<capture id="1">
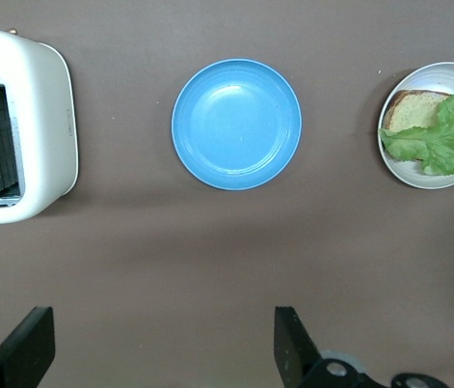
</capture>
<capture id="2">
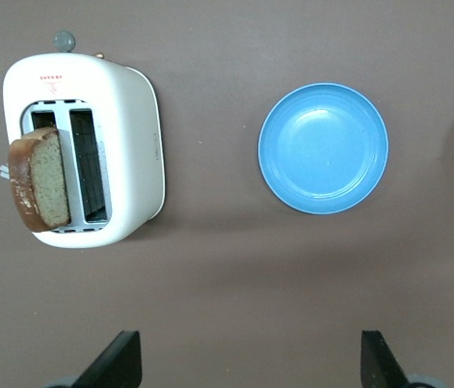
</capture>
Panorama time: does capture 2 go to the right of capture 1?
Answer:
no
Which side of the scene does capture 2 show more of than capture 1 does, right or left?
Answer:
left
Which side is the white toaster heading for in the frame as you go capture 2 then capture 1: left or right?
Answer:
left
